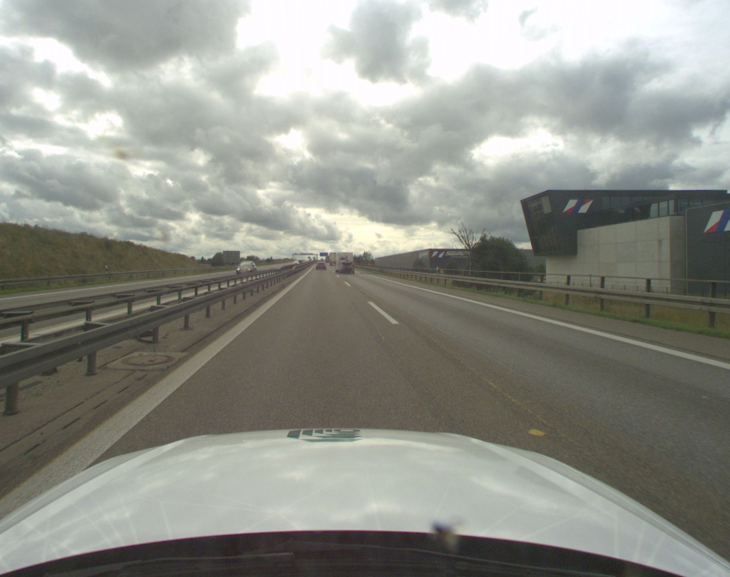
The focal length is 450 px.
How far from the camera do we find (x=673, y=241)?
279 feet

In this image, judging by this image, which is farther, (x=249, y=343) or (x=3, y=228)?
(x=3, y=228)

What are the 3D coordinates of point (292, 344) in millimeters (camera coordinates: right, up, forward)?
(-1383, -1018, 8226)

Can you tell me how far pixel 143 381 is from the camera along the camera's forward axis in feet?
18.7

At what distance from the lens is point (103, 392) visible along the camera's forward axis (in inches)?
201

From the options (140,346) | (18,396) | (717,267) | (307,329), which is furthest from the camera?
(717,267)

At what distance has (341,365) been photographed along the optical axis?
21.7 ft

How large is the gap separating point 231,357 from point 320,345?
168 centimetres

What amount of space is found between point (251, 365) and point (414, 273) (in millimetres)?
37559

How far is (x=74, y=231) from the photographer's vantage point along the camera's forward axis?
52.0m

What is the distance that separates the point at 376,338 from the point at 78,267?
45698 millimetres

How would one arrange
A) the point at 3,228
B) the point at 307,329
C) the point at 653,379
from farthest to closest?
1. the point at 3,228
2. the point at 307,329
3. the point at 653,379

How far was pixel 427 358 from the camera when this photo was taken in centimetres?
717

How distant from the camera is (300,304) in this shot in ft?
52.5

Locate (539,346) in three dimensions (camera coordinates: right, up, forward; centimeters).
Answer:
(300, -98, 830)

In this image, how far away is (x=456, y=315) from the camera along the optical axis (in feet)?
41.8

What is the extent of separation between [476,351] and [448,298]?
1110 centimetres

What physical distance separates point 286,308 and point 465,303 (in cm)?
647

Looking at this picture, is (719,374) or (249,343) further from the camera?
(249,343)

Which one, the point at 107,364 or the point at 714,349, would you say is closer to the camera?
the point at 107,364

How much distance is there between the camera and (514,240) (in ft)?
106

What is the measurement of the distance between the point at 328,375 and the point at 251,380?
1.01m

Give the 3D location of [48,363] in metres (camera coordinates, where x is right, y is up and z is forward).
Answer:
(-3.26, -0.77, 4.32)
